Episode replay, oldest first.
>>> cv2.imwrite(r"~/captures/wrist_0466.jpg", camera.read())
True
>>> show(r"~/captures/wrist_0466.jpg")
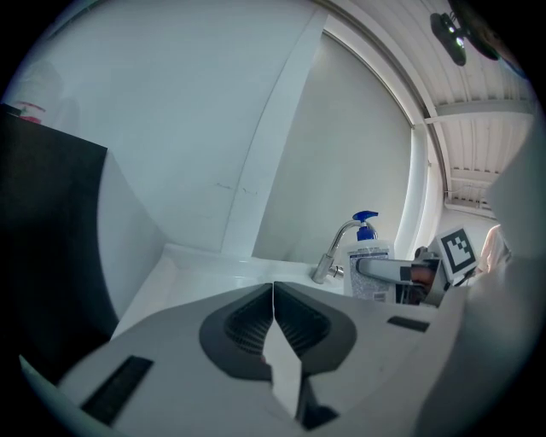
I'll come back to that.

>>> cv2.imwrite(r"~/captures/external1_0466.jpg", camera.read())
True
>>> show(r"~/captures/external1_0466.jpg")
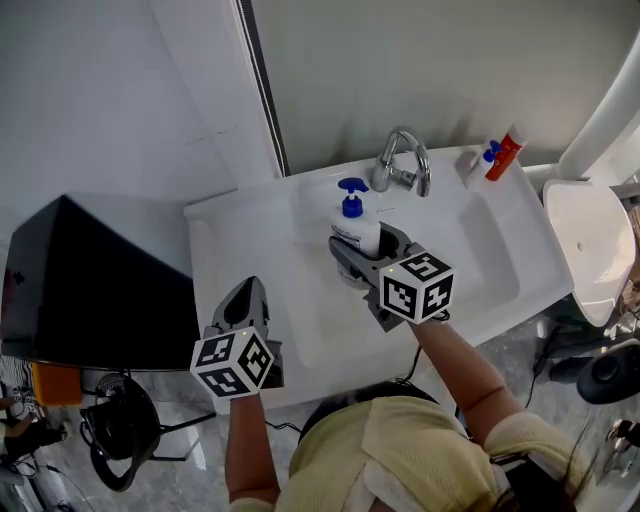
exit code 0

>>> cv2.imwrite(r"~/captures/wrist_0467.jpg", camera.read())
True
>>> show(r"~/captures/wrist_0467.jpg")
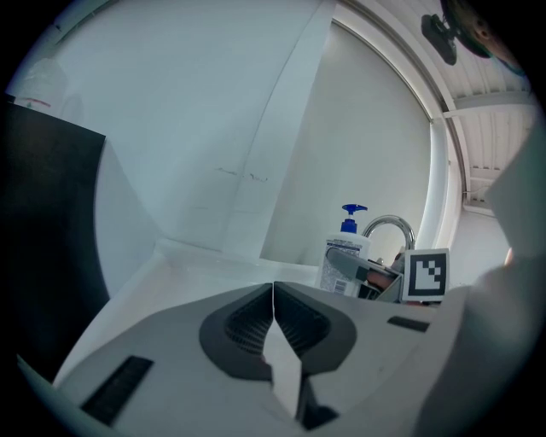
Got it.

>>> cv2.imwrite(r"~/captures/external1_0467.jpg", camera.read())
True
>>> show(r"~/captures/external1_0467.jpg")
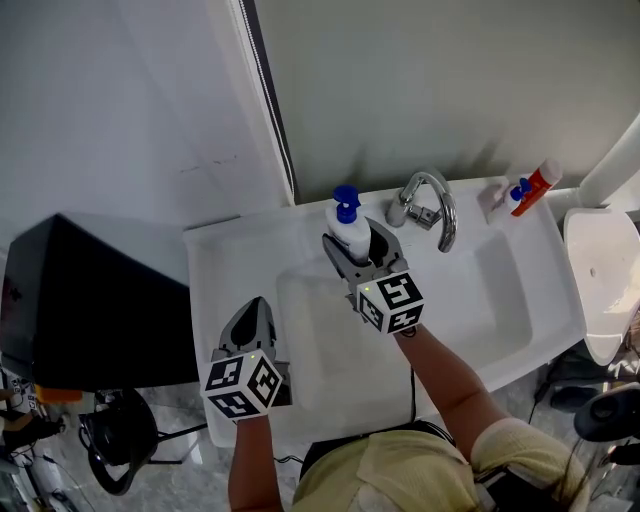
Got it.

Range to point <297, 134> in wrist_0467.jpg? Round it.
28 centimeters

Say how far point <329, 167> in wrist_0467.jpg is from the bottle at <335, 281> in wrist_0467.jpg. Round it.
46 centimeters

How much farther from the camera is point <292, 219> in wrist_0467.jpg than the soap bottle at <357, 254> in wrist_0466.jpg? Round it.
31 centimeters

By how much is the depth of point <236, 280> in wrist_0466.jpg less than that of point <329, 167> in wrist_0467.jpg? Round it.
17 centimeters

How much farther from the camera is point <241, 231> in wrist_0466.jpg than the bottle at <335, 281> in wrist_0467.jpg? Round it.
17 centimeters

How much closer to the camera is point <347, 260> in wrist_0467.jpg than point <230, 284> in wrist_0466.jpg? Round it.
12 centimeters

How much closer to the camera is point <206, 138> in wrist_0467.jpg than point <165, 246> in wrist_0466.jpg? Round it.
5 centimeters

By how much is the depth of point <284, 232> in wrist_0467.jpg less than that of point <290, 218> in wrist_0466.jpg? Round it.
9 centimeters

